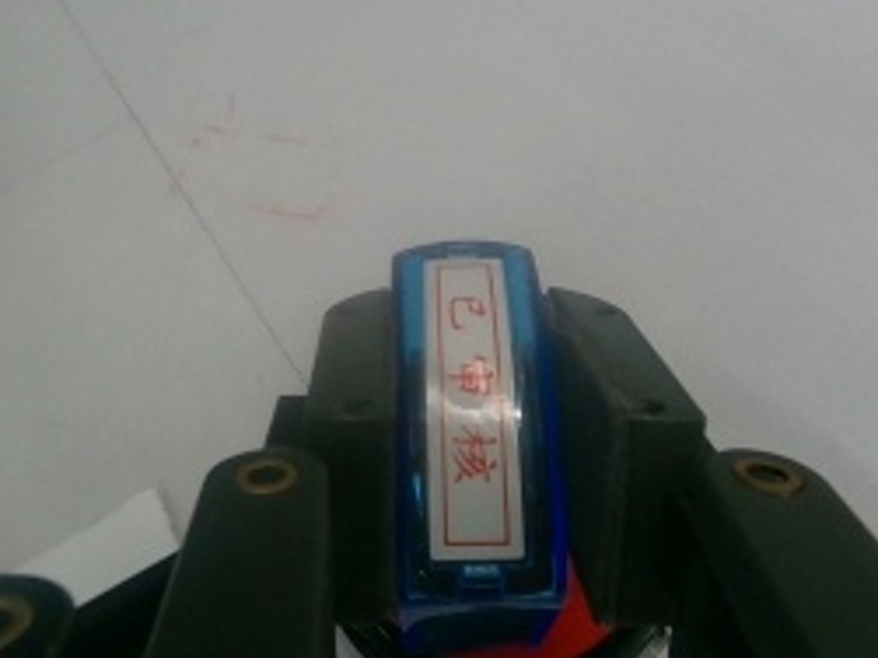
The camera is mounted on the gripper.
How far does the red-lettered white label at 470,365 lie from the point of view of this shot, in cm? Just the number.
9.0
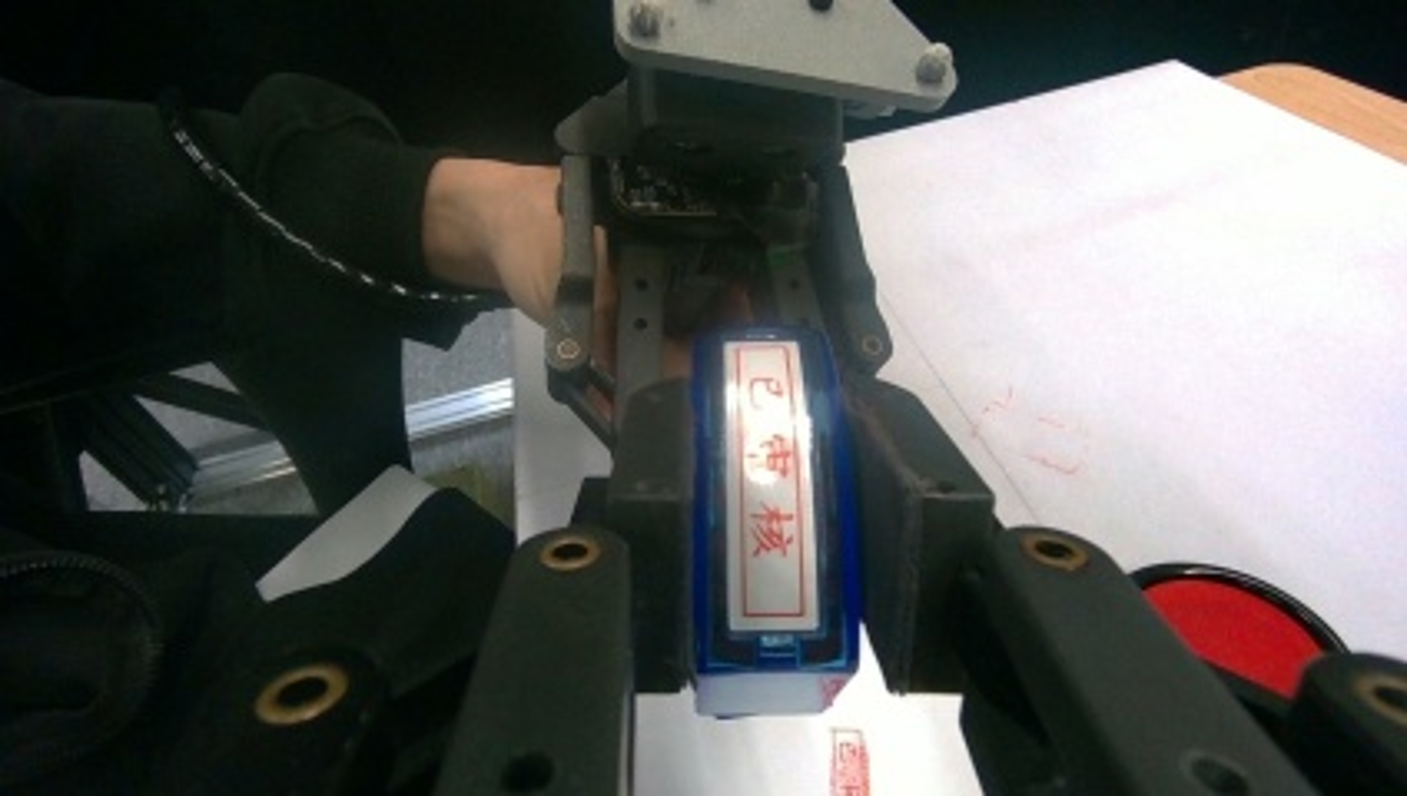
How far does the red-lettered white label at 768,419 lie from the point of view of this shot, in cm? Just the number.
9.2
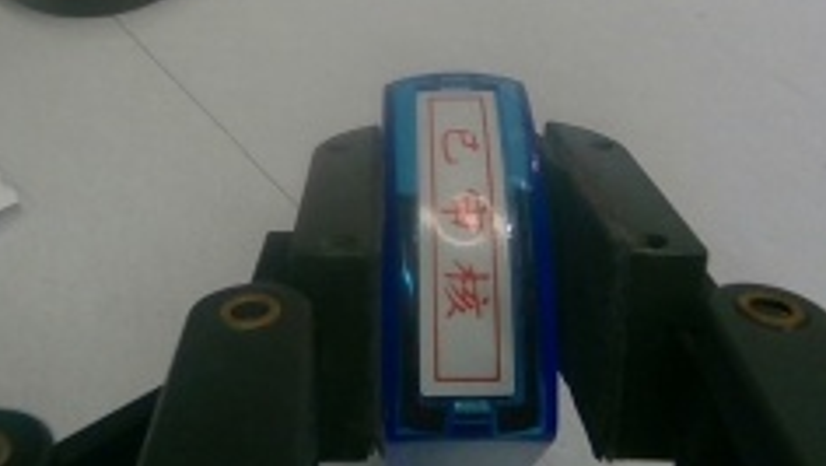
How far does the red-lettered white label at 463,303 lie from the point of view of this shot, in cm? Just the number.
8.3
